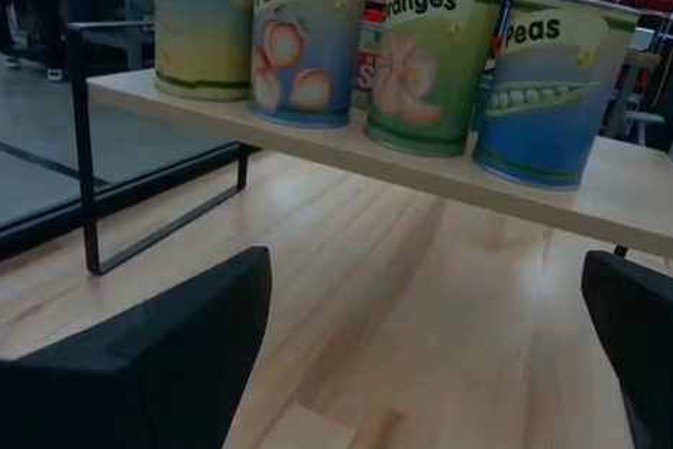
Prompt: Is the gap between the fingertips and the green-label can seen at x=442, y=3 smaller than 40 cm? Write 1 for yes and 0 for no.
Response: 1

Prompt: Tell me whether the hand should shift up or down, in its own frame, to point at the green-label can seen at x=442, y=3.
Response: up

